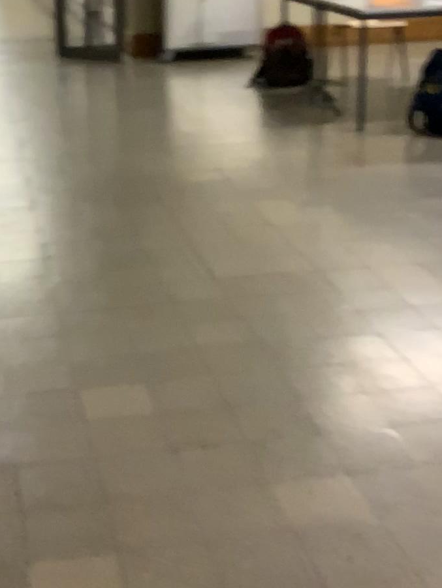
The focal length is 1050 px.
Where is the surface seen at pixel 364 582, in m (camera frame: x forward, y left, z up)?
(2.28, -0.29, -0.59)

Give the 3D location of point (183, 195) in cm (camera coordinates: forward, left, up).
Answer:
(489, 17, 46)

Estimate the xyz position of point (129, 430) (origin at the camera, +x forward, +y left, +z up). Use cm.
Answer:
(284, 24, -36)

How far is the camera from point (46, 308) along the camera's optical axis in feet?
11.9

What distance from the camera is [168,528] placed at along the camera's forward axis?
243cm

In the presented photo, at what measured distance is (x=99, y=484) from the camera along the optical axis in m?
2.59

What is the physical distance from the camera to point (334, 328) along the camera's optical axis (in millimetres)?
3495

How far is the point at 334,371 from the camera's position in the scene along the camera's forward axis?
10.5 feet

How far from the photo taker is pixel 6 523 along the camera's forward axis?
2.42m

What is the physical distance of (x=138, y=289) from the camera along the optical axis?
382cm

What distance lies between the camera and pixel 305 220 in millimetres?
4552

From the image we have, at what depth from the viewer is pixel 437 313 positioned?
143 inches
